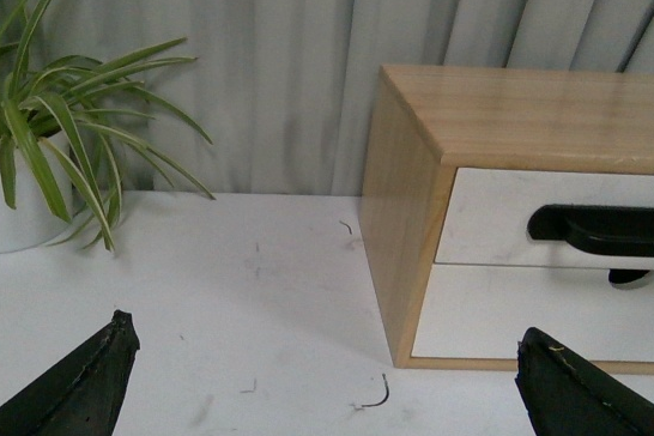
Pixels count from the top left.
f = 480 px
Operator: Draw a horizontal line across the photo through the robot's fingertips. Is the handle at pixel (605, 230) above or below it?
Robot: Above.
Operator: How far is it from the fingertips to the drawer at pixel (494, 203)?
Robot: Roughly 27.7 centimetres.
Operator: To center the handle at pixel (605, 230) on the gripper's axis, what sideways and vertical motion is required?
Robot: Right: 21.6 centimetres / down: 9.8 centimetres.
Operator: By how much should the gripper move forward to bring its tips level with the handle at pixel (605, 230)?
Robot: Roughly 20.0 centimetres.
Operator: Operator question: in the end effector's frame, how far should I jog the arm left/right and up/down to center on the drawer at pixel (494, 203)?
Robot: Right: 14.4 centimetres / down: 8.7 centimetres.
